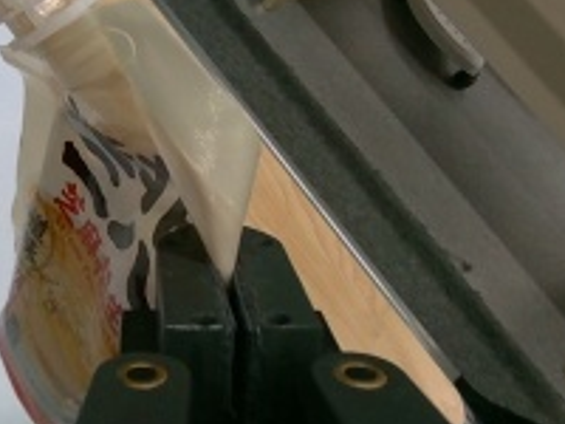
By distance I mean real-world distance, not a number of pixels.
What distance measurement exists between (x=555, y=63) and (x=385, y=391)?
4.509 ft

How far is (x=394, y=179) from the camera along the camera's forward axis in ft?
5.129

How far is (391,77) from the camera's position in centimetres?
176.0

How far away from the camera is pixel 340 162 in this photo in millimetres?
1495

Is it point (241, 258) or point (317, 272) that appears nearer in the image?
point (241, 258)

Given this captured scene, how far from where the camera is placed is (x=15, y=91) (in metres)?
0.393

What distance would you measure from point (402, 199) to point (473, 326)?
328 mm

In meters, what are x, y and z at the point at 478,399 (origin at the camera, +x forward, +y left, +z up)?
(1.327, -0.389, -0.383)

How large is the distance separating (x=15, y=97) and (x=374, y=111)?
133.4 centimetres

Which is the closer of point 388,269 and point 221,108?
point 221,108

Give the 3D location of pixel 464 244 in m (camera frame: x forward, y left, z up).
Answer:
(1.582, -0.425, -0.080)

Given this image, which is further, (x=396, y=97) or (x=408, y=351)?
(x=396, y=97)

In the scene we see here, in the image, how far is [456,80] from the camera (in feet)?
6.172

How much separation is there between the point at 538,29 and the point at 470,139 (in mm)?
527

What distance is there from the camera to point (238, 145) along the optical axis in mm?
93

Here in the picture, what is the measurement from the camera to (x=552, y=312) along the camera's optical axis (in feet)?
5.342

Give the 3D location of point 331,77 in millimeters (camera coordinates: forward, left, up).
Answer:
(1634, -117, 341)

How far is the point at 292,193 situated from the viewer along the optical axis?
1.670 feet

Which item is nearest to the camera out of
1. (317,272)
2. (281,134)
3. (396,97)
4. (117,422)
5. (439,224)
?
(117,422)

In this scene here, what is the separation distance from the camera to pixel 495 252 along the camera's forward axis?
1628 millimetres

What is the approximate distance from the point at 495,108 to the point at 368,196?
670 mm

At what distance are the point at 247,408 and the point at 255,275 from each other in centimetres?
2.0

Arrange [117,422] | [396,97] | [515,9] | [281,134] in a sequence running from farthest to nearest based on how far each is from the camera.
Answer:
[396,97] → [281,134] → [515,9] → [117,422]
